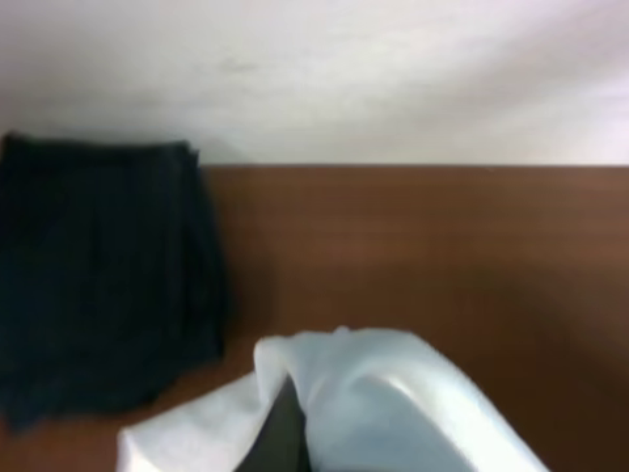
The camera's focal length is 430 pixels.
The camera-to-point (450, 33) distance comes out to 40.4 cm.
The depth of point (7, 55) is 45.2 cm.
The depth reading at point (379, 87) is 46.8 cm.
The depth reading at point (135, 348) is 41.8 cm.
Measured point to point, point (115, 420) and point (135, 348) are 10.7 cm apart.
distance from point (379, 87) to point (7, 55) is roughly 39.5 cm
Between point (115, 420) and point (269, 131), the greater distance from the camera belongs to point (269, 131).
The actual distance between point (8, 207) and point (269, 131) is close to 30.2 cm.
